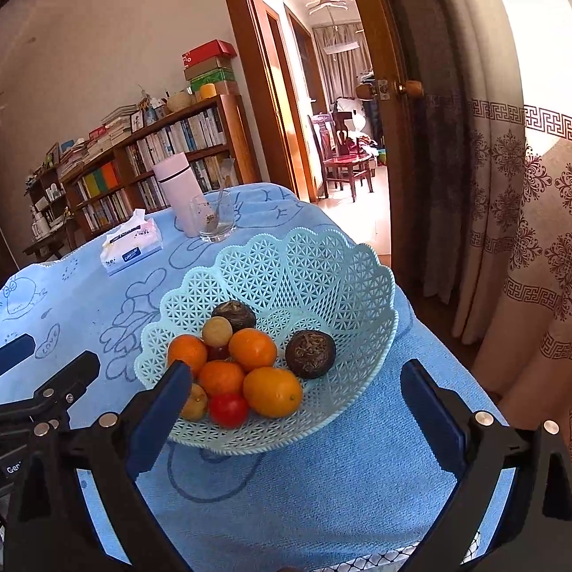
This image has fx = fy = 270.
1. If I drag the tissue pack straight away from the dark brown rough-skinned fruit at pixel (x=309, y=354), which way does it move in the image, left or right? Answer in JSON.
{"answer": "left"}
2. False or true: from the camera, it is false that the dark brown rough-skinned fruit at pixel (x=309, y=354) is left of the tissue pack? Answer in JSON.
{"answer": "true"}
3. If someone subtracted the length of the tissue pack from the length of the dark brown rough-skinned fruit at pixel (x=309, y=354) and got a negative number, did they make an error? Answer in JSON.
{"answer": "no"}
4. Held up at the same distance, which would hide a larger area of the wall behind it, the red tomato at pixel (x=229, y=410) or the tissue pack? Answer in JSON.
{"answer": "the tissue pack"}
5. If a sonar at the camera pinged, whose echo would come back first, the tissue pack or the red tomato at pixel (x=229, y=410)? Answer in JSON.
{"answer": "the red tomato"}
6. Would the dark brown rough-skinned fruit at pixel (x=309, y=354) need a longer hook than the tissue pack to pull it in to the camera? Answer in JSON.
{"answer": "no"}
